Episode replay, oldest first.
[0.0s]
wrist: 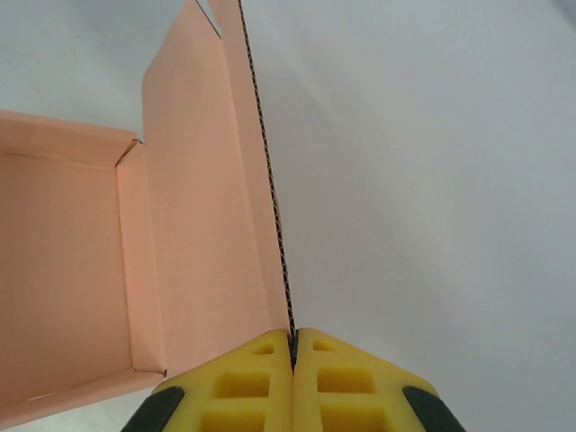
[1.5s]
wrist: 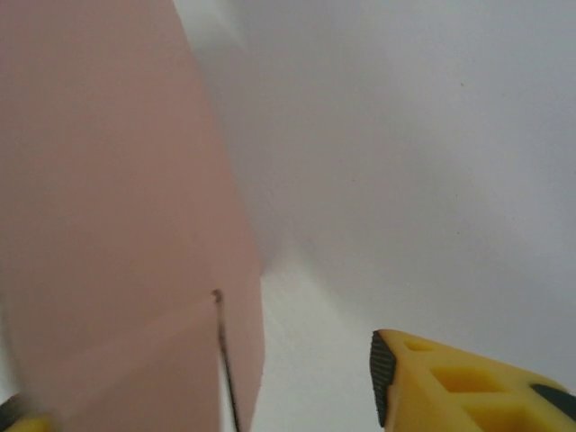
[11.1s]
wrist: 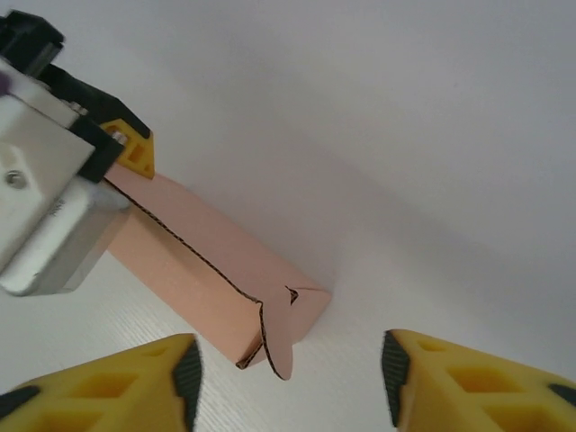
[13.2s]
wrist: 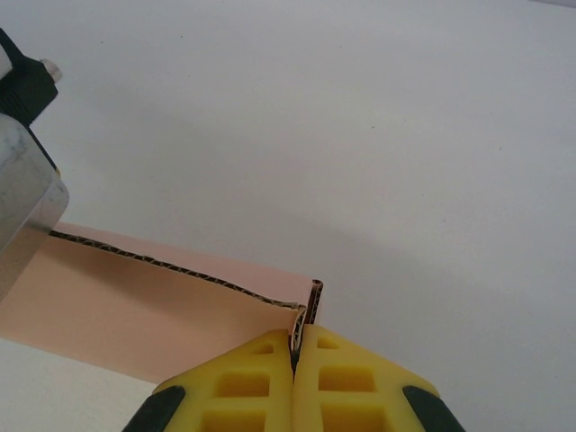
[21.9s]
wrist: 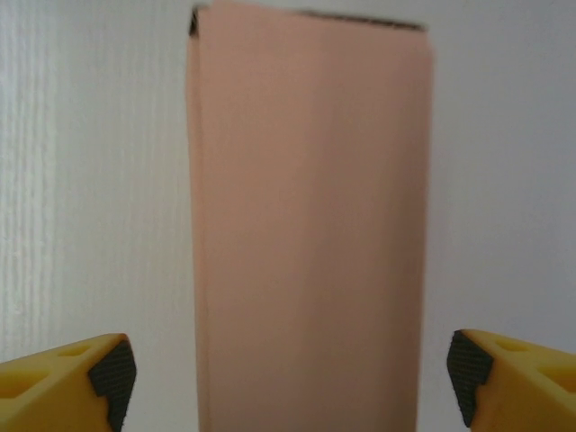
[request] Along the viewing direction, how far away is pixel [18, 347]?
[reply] Depth: 0.147 m.
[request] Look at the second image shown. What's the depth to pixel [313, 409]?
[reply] I'd estimate 0.200 m.
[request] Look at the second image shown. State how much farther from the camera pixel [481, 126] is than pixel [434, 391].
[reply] 0.159 m farther.
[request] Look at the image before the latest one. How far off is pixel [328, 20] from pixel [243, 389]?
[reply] Around 0.382 m, point to point.
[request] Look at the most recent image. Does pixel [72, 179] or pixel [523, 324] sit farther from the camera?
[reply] Pixel [523, 324], by depth.
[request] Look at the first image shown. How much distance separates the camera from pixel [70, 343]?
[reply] Somewhere near 0.188 m.
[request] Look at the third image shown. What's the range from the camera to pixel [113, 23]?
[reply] Approximately 0.374 m.
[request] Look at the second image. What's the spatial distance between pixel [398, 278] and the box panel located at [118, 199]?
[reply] They're about 0.170 m apart.
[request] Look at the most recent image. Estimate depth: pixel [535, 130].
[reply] Somewhere near 0.177 m.
